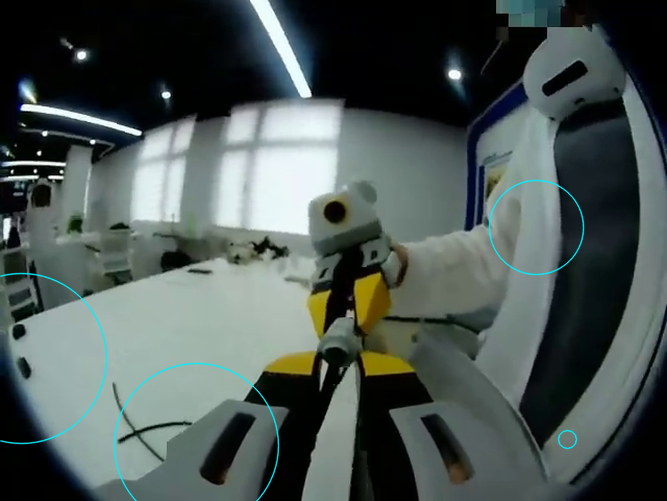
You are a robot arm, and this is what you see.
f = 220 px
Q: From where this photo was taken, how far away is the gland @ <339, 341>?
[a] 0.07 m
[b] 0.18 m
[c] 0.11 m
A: c
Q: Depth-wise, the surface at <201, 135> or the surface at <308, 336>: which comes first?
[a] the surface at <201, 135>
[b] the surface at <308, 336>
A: b
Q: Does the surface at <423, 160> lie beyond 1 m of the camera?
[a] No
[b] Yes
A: b
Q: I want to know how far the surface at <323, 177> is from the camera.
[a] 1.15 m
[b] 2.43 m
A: b
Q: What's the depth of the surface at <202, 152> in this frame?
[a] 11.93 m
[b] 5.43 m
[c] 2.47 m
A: c
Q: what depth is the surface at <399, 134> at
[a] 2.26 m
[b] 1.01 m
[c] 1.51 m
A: a
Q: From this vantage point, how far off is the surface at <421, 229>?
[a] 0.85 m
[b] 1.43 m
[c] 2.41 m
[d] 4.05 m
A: c
